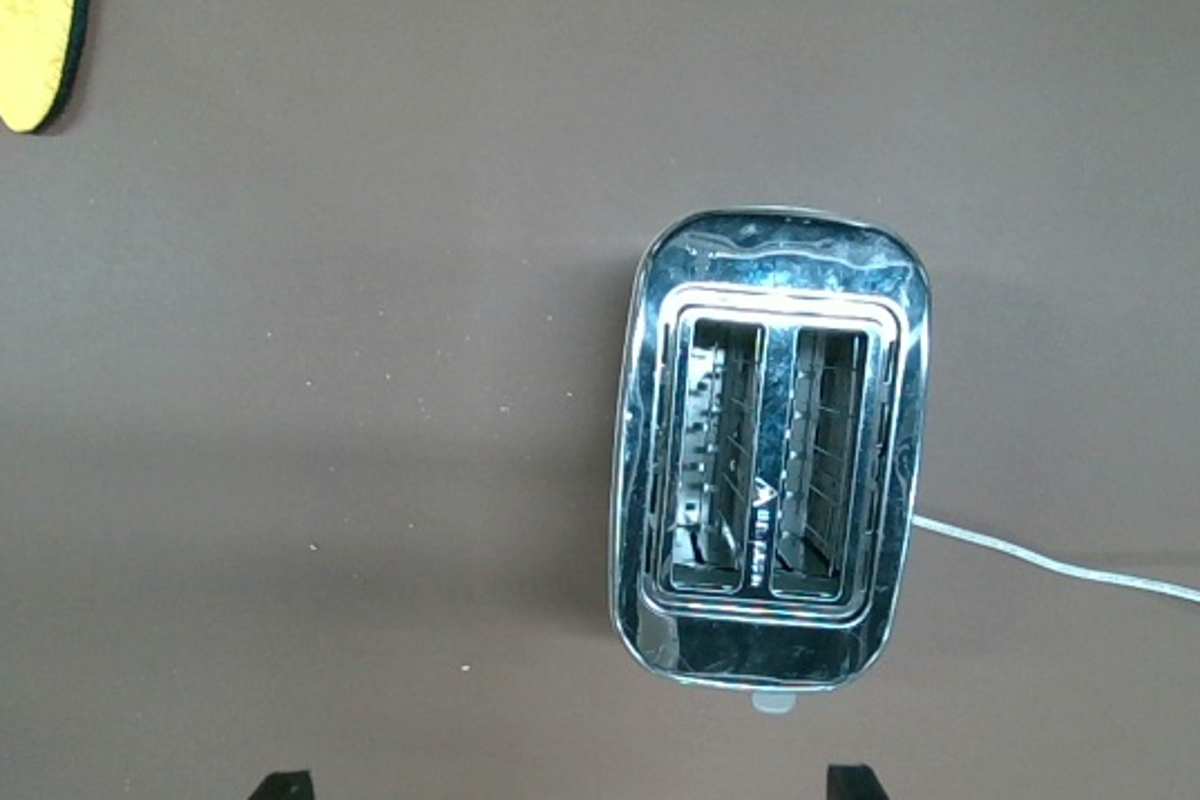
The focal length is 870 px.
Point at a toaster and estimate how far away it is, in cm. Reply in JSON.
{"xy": [776, 477], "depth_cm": 43.8}
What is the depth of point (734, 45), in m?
0.588
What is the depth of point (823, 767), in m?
0.656
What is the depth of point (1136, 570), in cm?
63.2
